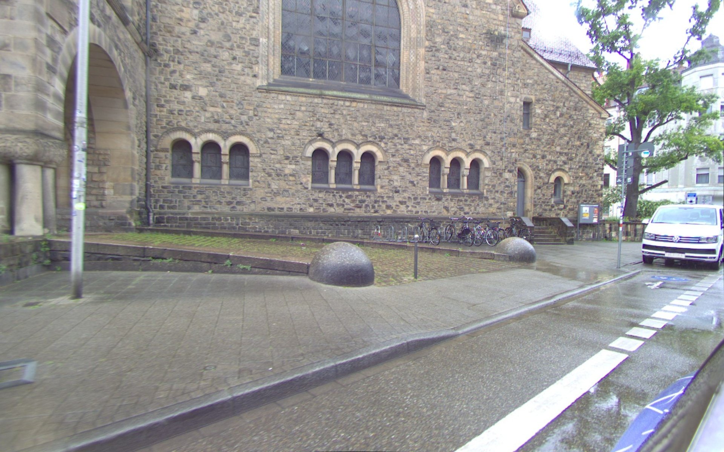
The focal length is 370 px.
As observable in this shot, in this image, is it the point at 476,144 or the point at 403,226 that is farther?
the point at 476,144

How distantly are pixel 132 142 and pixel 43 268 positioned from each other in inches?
251

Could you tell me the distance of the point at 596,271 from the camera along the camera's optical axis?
9.85 m

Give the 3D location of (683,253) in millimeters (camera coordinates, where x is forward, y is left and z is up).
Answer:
(11101, -9685, -912)

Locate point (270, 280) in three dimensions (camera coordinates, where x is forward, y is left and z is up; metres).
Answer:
(6.95, 1.62, -1.05)

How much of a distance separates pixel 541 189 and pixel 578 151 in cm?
305

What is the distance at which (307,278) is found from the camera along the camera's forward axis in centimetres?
719

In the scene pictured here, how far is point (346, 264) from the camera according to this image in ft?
22.4

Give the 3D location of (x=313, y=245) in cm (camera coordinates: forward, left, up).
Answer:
(1207, 140, -75)

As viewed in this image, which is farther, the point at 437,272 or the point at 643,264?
the point at 643,264

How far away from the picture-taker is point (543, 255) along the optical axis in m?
12.7

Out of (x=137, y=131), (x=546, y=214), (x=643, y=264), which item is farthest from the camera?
(x=546, y=214)

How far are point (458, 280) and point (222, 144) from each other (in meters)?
10.5

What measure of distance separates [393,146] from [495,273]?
8.46 m

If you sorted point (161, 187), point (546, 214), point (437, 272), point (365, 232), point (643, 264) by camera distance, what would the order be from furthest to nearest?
point (546, 214), point (365, 232), point (161, 187), point (643, 264), point (437, 272)

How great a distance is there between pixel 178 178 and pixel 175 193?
2.05 feet

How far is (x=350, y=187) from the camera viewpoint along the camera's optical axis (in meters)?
15.8

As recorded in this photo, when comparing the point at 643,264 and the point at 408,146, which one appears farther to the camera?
the point at 408,146

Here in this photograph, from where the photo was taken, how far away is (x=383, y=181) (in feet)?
52.9

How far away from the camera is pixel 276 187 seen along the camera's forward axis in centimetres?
1490

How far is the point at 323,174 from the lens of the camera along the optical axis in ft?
51.8

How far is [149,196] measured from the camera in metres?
13.6

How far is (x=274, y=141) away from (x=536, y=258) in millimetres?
10283
